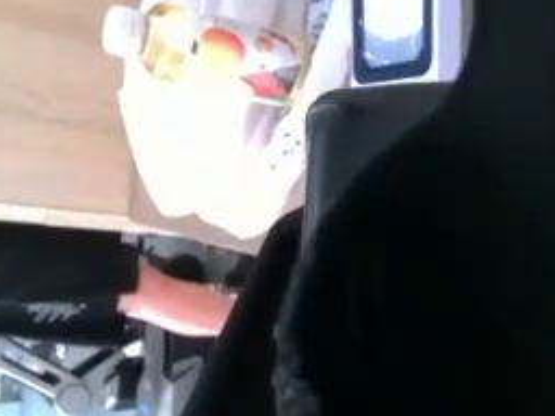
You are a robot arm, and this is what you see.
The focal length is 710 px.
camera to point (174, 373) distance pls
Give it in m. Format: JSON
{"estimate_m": 2.22}
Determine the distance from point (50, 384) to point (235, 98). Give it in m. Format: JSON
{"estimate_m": 1.77}
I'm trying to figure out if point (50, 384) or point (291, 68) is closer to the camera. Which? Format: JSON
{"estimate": "point (291, 68)"}
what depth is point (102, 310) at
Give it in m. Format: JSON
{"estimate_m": 1.59}
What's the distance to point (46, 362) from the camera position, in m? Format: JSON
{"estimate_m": 2.20}
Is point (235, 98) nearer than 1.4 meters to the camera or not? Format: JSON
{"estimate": true}
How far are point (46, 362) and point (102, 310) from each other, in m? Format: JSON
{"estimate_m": 0.72}
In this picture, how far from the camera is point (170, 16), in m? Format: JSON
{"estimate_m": 0.62}
